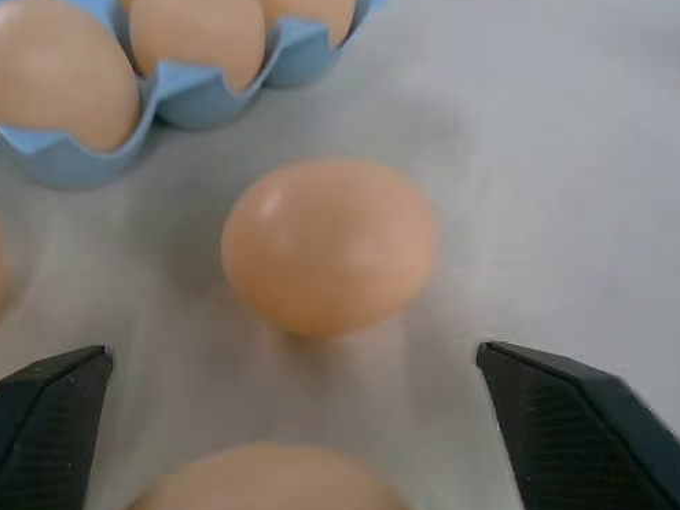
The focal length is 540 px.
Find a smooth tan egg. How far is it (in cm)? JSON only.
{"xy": [330, 238], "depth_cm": 10.7}
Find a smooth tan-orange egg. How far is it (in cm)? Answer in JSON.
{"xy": [205, 28], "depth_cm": 14.5}
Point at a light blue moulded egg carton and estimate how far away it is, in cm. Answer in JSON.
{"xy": [199, 96], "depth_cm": 15.2}
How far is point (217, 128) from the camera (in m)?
0.176
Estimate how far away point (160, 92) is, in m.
0.145
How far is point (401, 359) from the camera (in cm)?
12.7
